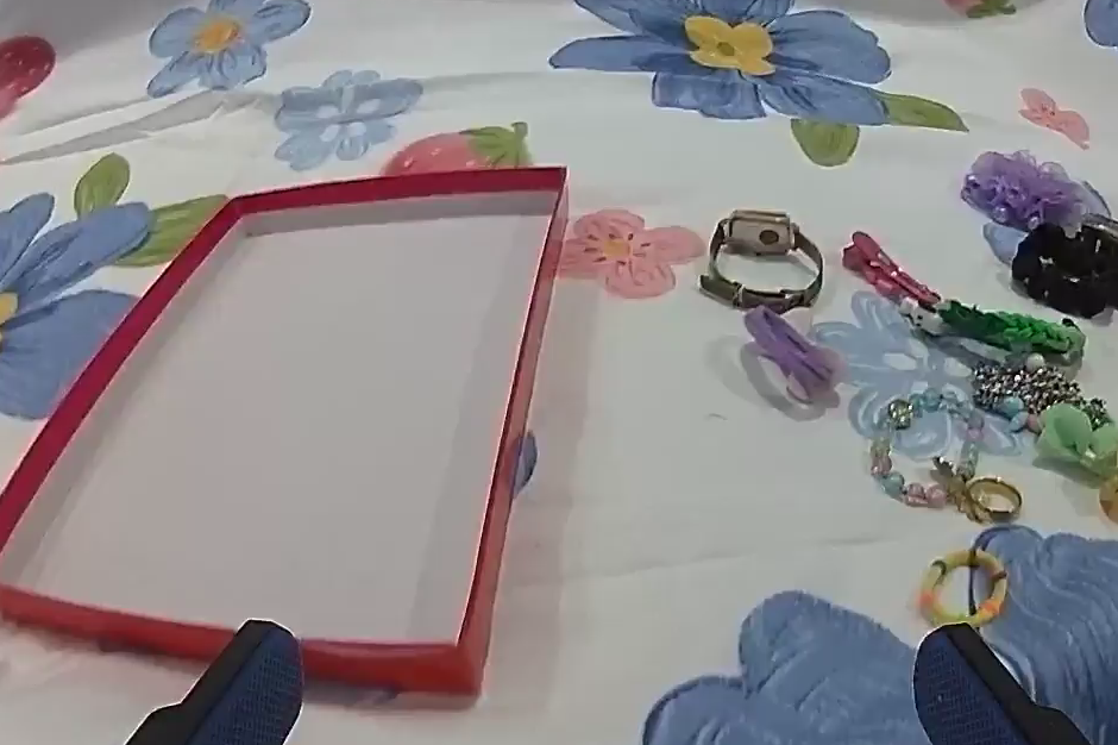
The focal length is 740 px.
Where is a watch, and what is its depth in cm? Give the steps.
Pixel: (771, 236)
Edge pixels: (708, 255), (823, 266)
Span in the image = √((823 - 708)² + (266 - 255)²) = 116 px
True span ≈ 6.0 cm
Depth = focal length · true span / span in the image = 740 · 6.0 / 116 = 38.3 cm
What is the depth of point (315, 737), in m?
0.176
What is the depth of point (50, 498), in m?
0.248
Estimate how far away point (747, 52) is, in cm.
54.9
